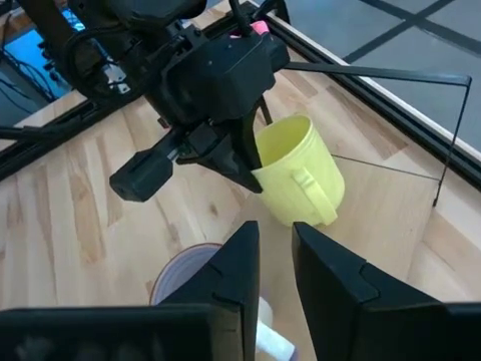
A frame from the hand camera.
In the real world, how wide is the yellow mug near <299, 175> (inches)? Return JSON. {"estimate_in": 3.0}
